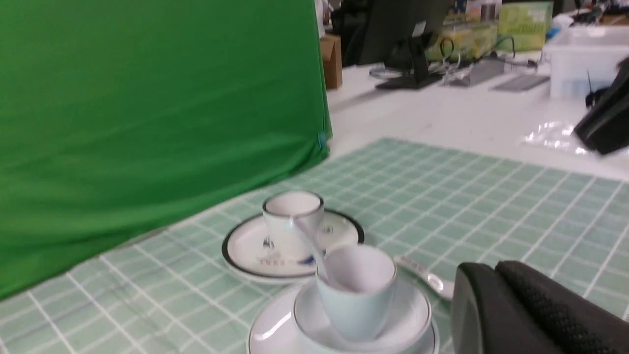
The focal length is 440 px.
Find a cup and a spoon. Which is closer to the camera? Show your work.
Cup: pixel (361, 267), depth ≈ 43.3 cm
Spoon: pixel (442, 285), depth ≈ 50.0 cm
Comparison: 43.3 < 50.0
Closer: cup
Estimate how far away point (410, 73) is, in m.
1.594
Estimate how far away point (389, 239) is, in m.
0.617
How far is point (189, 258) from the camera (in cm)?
60.3
